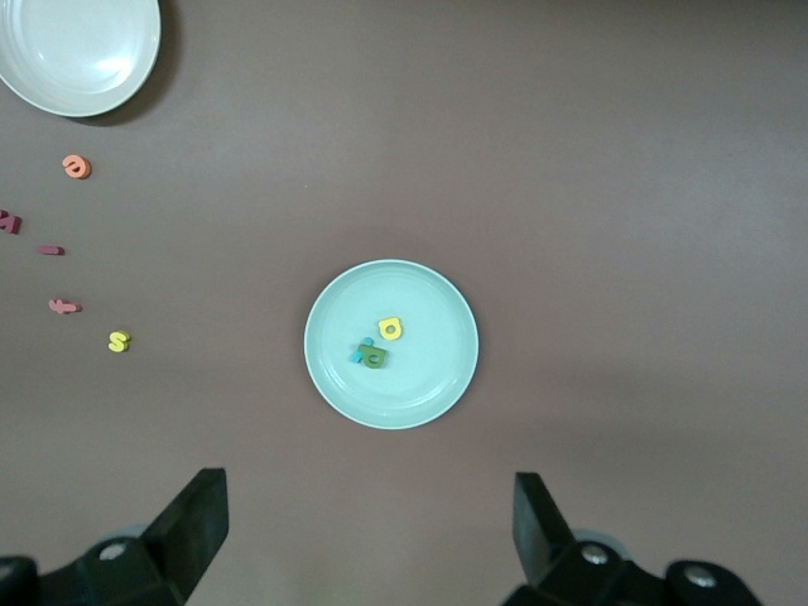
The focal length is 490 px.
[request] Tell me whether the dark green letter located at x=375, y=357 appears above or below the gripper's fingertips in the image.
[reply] In the image, the dark green letter located at x=375, y=357 is above the gripper's fingertips.
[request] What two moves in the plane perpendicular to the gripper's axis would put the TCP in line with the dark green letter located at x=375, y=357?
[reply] You'd move 2.2 cm left and 5.0 cm down.
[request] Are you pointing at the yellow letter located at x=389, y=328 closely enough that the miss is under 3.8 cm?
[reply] Yes.
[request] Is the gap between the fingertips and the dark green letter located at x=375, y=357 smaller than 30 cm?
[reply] No.
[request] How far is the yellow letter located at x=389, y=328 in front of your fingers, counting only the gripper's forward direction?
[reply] Around 41.0 cm to go.
